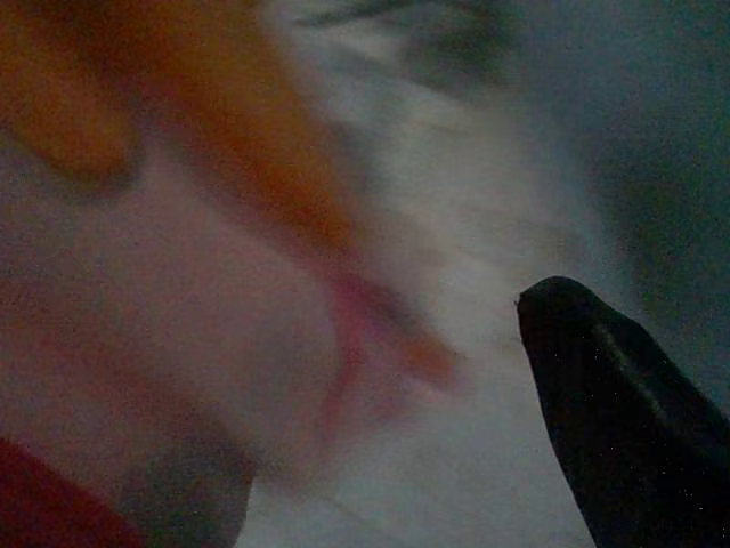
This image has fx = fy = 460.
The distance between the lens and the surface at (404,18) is 974 millimeters.
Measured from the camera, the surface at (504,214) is 806 millimeters away.
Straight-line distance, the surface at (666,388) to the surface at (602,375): 10 millimeters.
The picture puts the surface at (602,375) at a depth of 71 millimeters.
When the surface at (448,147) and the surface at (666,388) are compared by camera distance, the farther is the surface at (448,147).
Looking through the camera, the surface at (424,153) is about 858 millimeters away.
